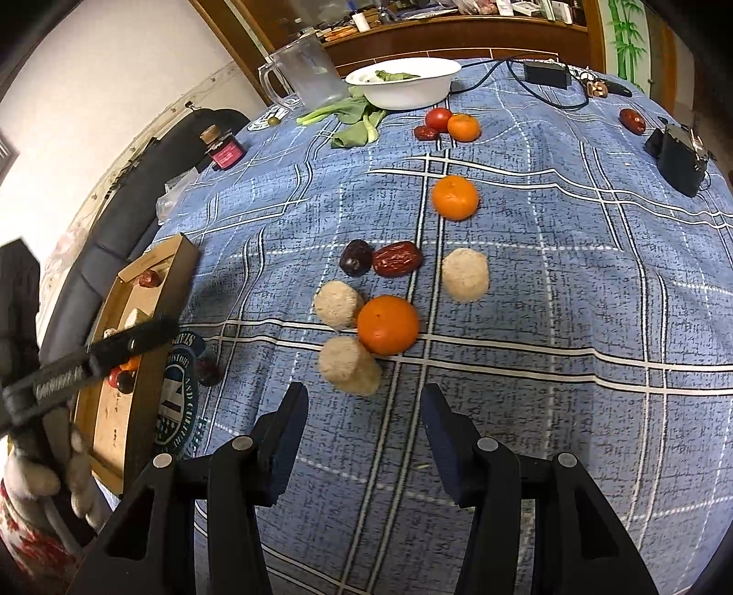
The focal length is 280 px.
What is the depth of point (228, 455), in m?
0.069
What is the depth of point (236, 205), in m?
0.327
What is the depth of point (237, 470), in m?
0.063
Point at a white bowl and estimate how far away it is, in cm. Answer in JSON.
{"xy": [423, 91], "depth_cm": 24.7}
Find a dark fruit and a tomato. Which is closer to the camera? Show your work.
Dark fruit: pixel (355, 261), depth ≈ 18.6 cm
Tomato: pixel (436, 118), depth ≈ 23.0 cm
Compare the depths: 18.6 < 23.0
Closer to the camera: dark fruit
